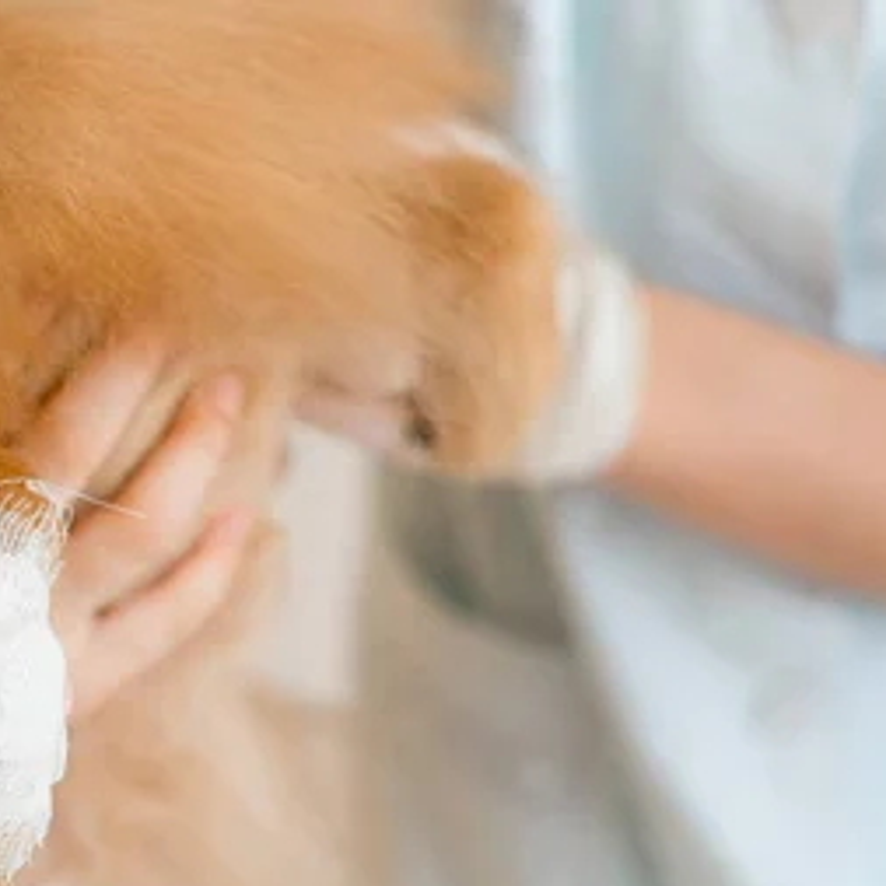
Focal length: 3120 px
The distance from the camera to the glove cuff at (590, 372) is 90.8 cm.
